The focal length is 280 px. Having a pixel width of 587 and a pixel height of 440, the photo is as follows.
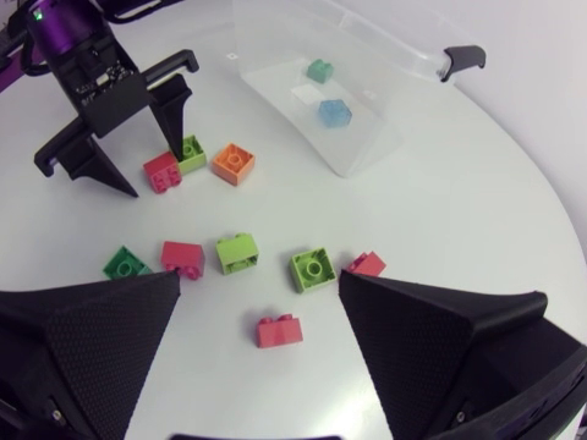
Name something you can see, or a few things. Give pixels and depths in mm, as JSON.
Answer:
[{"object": "small teal brick", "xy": [318, 69], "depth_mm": 218}, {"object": "red brick", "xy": [280, 331], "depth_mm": 196}]

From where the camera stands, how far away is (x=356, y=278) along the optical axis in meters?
0.10

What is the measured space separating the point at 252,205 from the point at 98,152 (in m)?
0.16

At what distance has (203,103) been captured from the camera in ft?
1.09

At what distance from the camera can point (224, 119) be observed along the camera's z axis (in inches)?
12.75

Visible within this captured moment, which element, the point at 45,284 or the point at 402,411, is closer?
the point at 402,411

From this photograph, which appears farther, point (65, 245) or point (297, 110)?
point (297, 110)

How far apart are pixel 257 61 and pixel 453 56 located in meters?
0.23

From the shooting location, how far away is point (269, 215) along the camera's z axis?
0.897 ft

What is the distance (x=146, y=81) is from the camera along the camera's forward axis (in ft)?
0.59

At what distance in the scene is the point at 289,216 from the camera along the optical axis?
0.28 meters

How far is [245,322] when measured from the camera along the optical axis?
0.22 metres

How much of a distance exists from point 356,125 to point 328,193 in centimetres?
8.8

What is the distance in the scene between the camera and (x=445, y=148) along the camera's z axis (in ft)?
1.24

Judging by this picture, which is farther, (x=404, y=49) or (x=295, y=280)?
(x=295, y=280)

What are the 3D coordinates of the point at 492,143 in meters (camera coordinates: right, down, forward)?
(0.389, -0.138, 0.422)

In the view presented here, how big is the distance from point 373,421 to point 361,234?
0.618ft

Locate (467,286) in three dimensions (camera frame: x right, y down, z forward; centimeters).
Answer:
(20.7, 8.0, 27.5)
